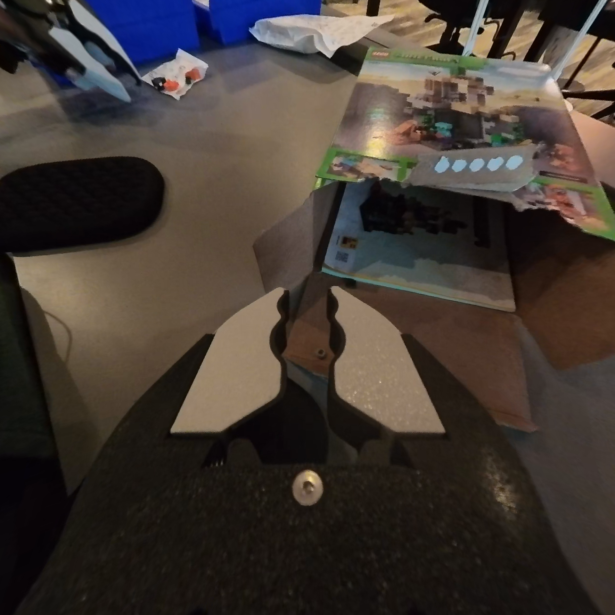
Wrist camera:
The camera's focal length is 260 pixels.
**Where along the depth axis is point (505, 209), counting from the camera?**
28.6 centimetres

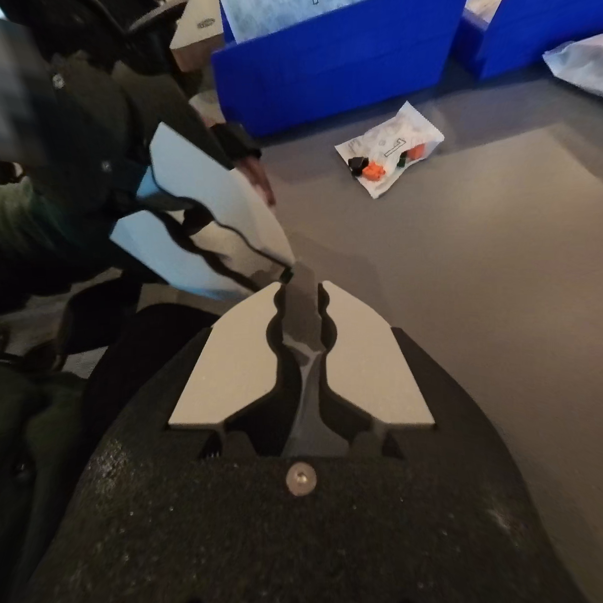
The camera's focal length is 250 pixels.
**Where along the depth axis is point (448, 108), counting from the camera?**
30.8 centimetres

